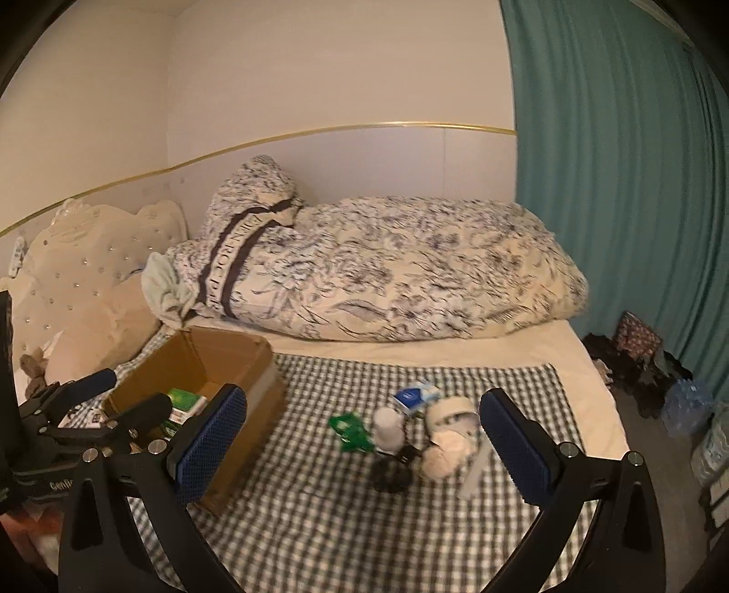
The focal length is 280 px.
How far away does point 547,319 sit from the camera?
0.633 m

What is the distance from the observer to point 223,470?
0.300 metres

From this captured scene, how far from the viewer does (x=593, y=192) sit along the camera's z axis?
0.955 meters

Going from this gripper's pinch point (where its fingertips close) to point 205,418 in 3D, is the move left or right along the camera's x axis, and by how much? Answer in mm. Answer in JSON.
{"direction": "left", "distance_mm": 56}

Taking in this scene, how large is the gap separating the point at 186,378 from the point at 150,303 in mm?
422

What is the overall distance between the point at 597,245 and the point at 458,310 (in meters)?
1.155

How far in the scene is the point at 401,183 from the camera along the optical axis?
3.887 ft

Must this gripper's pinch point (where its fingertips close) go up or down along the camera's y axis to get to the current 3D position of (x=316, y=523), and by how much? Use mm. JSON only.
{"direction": "down", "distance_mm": 258}

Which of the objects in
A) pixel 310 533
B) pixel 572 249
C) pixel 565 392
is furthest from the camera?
pixel 572 249

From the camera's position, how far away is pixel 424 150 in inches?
42.80

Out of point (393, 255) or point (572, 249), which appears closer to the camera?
point (393, 255)

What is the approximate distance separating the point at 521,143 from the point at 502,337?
0.945 m

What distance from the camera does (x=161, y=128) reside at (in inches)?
49.27

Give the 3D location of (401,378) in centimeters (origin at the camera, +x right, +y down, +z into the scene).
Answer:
(7.5, 14.4, 54.9)

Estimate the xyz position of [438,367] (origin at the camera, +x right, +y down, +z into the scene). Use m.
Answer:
(0.153, 0.124, 0.552)

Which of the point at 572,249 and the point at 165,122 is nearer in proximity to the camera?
the point at 572,249

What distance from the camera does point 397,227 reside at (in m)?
0.803

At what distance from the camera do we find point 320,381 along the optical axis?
55.8cm

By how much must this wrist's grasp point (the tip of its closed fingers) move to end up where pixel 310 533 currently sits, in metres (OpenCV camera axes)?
(-0.072, 0.266, 0.151)

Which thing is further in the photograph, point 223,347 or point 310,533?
point 223,347

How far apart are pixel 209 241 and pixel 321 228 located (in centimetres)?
34.1

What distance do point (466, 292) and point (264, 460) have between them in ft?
1.792

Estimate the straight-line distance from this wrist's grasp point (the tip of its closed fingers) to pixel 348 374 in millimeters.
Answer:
458

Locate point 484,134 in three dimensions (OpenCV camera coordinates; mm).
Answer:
(524, -749, 979)

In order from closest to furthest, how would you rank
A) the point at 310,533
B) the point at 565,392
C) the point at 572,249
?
the point at 310,533 < the point at 565,392 < the point at 572,249

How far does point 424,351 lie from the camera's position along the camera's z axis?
62.0 cm

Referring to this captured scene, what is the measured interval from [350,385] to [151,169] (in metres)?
1.871
